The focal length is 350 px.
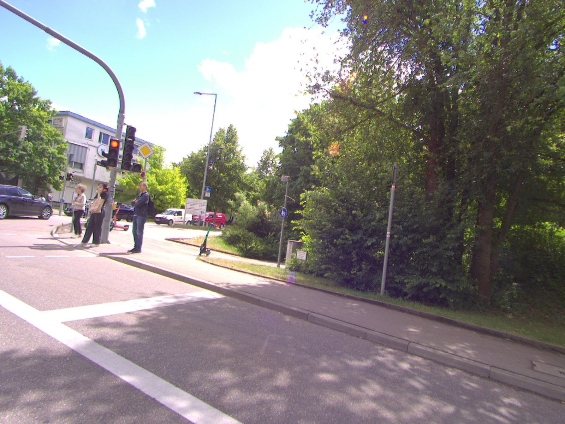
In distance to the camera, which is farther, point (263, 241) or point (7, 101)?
point (7, 101)

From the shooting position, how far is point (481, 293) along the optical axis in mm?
8754

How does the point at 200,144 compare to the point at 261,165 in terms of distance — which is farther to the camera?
the point at 261,165

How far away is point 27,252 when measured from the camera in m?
8.30

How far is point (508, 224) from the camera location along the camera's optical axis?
9.06 metres

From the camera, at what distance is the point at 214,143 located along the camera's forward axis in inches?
1096

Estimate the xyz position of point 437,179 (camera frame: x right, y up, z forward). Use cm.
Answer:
(446, 91, 985)

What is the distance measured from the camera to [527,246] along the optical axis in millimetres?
11906

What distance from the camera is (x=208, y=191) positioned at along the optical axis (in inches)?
1059

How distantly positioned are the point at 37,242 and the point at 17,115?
27.6m

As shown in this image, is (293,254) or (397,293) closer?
(397,293)

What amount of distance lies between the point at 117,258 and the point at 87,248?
71.7 inches

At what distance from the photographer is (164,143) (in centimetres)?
4921

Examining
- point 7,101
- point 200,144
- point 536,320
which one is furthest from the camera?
point 7,101

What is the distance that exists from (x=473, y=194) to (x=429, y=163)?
173cm

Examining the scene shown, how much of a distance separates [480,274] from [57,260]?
1016 cm

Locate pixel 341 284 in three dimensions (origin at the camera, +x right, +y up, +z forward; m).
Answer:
(1.59, -1.88, 9.24)

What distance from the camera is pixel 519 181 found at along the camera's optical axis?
8.98m

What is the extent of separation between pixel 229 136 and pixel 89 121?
23.1 m

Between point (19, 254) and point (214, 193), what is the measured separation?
20.4 metres

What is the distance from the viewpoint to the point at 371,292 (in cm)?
884

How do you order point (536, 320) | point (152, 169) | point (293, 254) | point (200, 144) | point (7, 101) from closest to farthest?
point (536, 320), point (293, 254), point (200, 144), point (7, 101), point (152, 169)

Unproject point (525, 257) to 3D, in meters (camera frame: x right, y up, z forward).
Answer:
(8.07, -1.46, 11.19)
